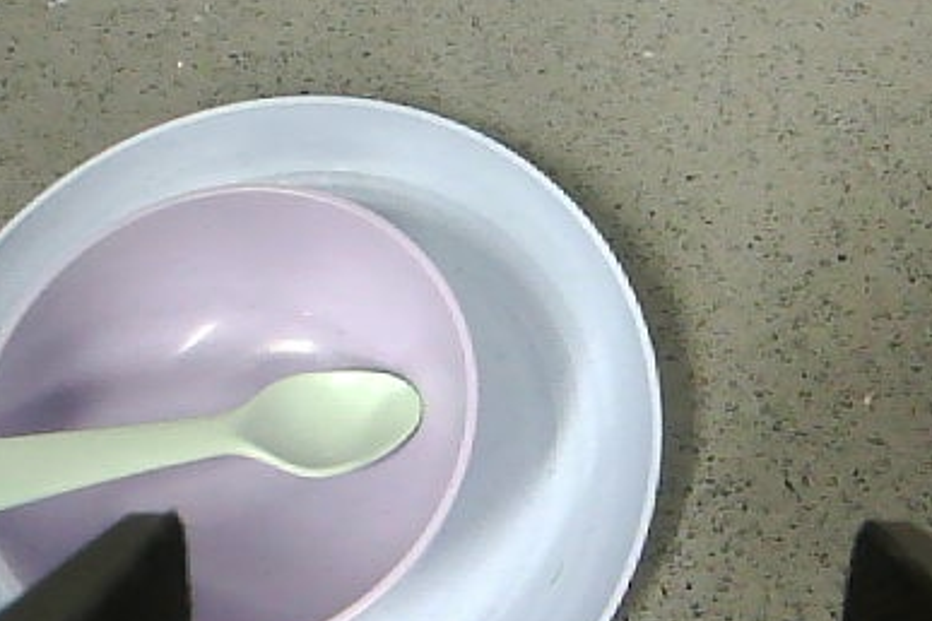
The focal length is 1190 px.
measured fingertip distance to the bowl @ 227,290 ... 0.264 m
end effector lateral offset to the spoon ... 0.058 m left
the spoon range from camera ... 0.347 m
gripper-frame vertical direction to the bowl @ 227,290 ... down
